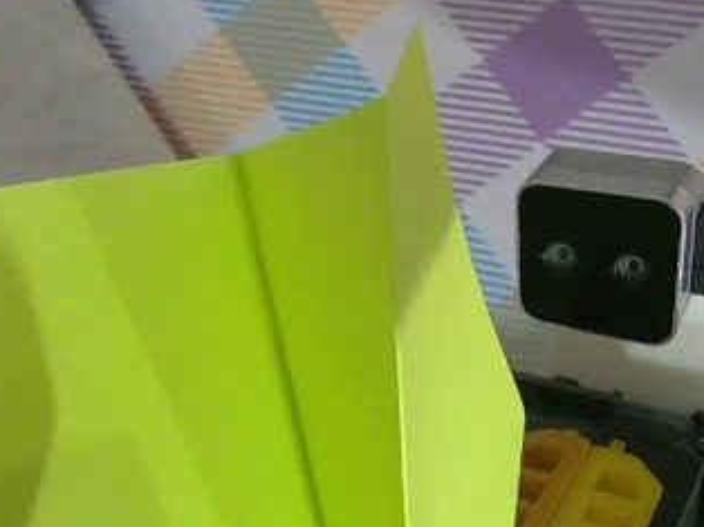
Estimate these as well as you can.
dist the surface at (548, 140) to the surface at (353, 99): 7.0 inches
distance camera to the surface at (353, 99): 31.0 inches
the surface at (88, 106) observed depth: 27.2 inches
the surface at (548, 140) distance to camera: 29.0 inches
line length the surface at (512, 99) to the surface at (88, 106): 13.6 inches
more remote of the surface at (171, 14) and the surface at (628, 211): The surface at (171, 14)
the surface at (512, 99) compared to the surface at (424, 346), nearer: The surface at (424, 346)
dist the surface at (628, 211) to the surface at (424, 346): 4.1 inches
